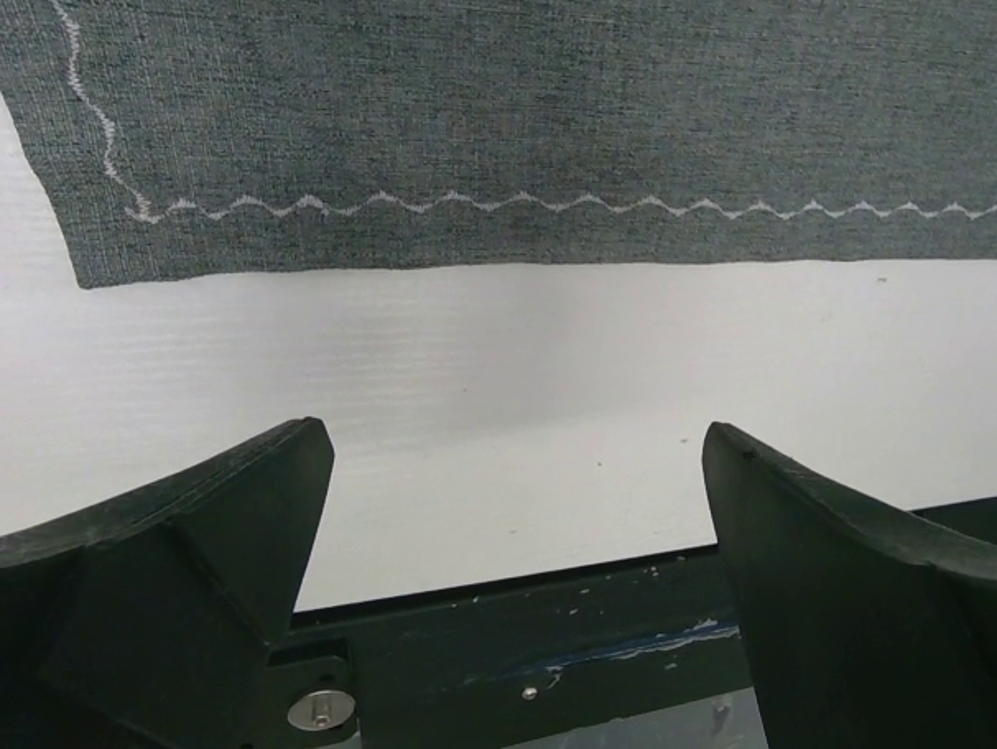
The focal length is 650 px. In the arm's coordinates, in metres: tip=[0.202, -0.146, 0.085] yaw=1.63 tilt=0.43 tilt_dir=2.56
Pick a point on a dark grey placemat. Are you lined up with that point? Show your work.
Dark grey placemat: at (221, 114)
Going straight down, the gripper lands at: (461, 293)
Error right in the picture: about -0.060 m
Error up in the picture: about 0.060 m
Picture right, in the arm's axes = (cos(yaw), sin(yaw)) = (cos(1.63), sin(1.63)) = (-0.059, 0.998)
Picture up, in the arm's axes = (-sin(yaw), cos(yaw)) = (-0.998, -0.059)
Move = error right * picture right + error up * picture up = -0.060 * (-0.059, 0.998) + 0.060 * (-0.998, -0.059) = (-0.056, -0.063) m
Target = tip + move = (0.202, -0.146) + (-0.056, -0.063) = (0.146, -0.209) m
Distance to move = sqrt((-0.056)^2 + (-0.063)^2) = 0.084 m
Lined up (within 0.02 m)? 0.084 >= 0.02, so no
